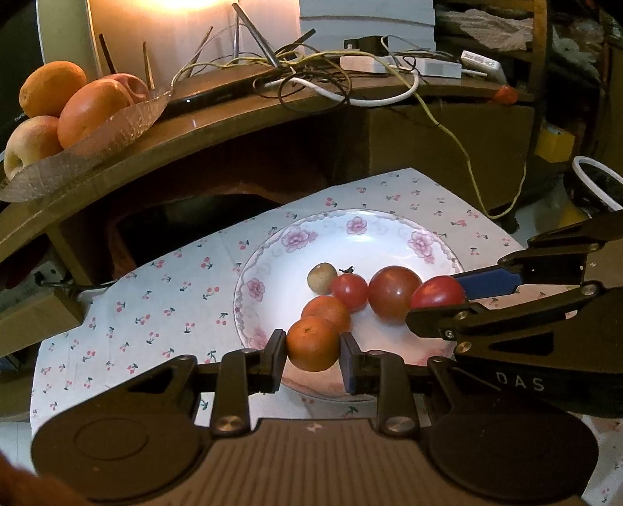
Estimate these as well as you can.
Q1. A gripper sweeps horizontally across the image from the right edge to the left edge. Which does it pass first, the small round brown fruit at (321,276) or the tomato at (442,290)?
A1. the tomato

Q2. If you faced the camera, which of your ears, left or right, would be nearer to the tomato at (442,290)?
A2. left

